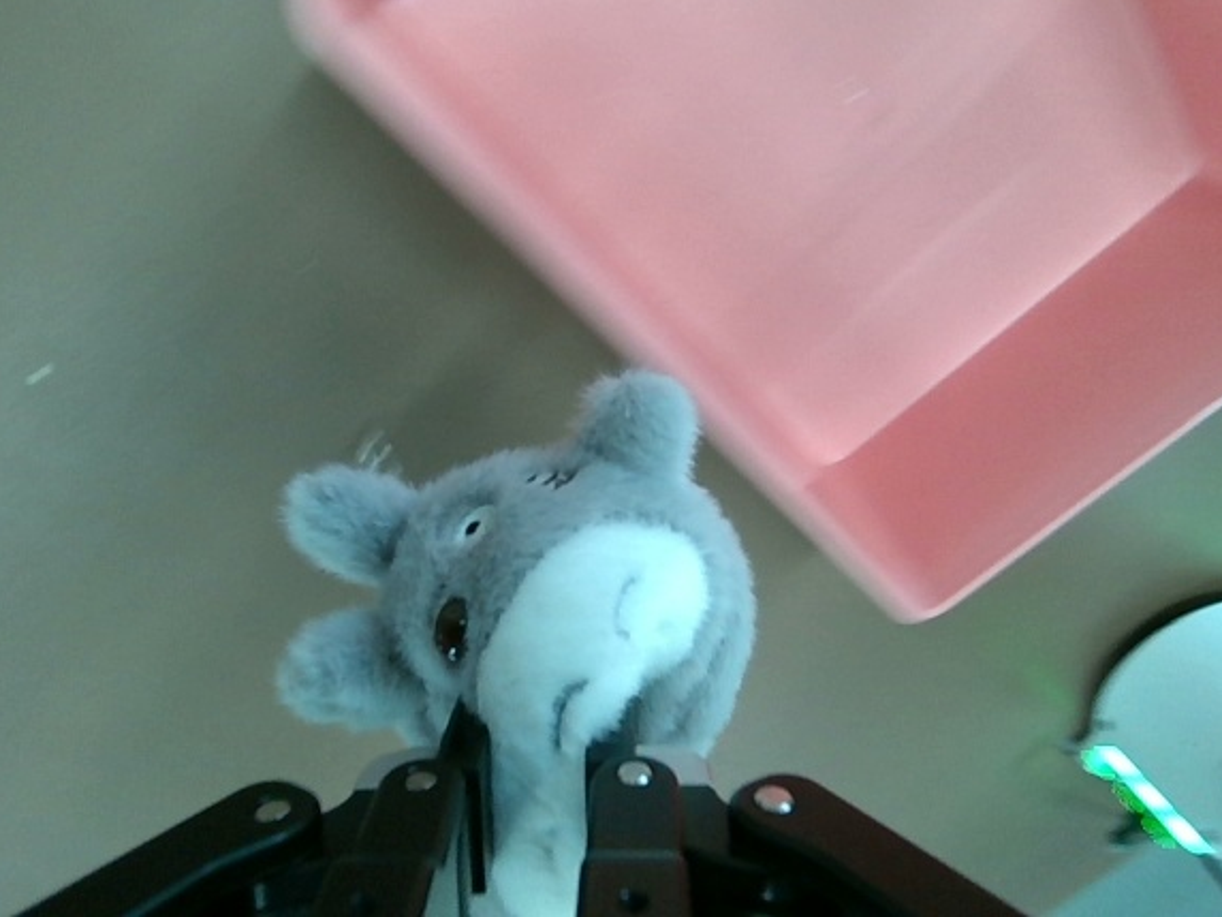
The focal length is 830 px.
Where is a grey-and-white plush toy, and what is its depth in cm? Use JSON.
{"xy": [565, 580], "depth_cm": 13.6}
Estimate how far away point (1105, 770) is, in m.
0.558
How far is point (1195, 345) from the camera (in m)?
0.333
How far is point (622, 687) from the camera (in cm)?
13.2
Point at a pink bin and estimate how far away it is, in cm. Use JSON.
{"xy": [902, 167], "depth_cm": 35.0}
